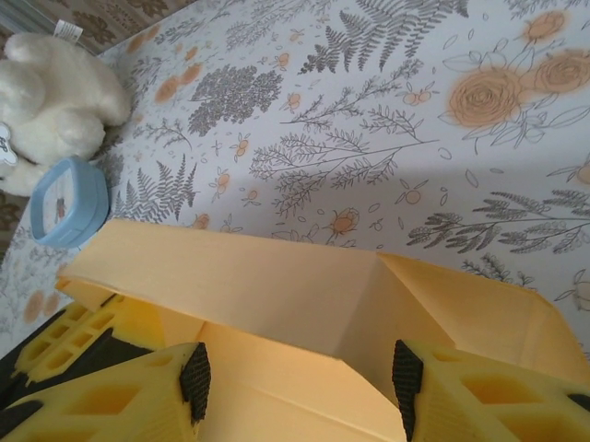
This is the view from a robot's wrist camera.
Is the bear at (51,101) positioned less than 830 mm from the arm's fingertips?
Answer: Yes
